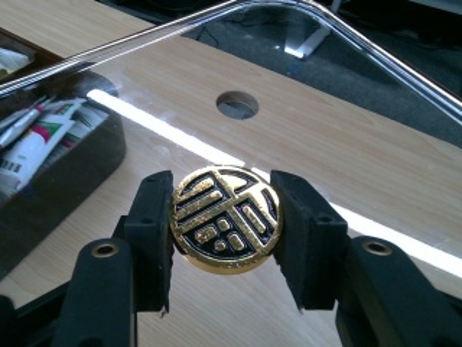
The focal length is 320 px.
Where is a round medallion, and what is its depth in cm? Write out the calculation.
Location: (225, 214)
Opposite edges: (225, 166), (225, 273)
Size in the image = 273 - 166 = 107 px
True size ≈ 2.9 cm
Depth = focal length · true size / size in the image = 320 · 2.9 / 107 = 8.7 cm
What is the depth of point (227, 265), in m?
0.075
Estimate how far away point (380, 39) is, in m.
1.766
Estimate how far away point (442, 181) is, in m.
0.311
